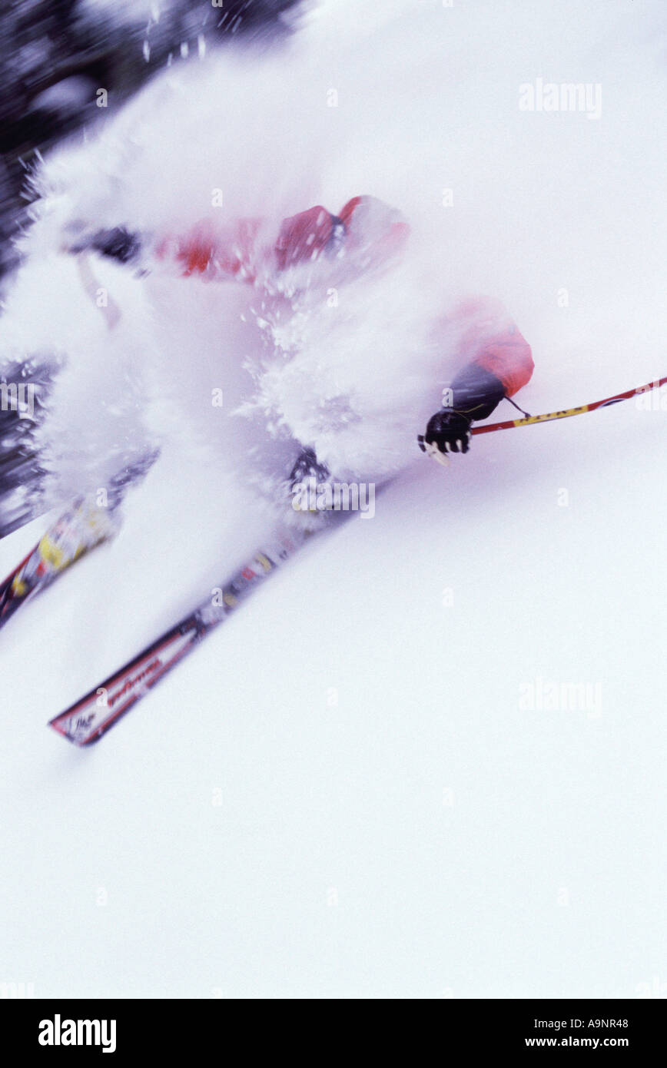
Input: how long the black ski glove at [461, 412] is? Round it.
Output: ~0.3 metres
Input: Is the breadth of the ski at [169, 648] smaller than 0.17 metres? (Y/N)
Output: Y
